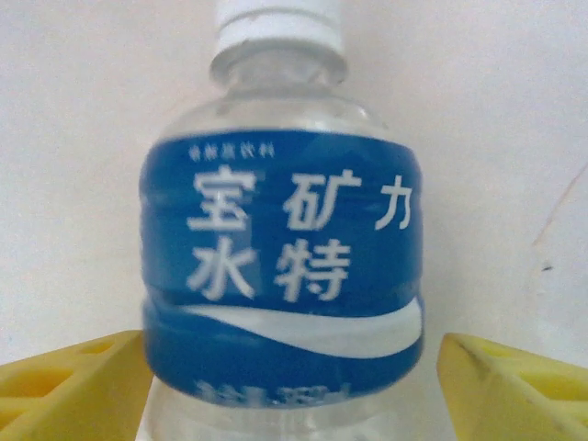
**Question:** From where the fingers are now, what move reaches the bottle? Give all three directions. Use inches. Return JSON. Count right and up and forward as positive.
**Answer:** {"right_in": -0.1, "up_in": 1.6, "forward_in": -0.4}

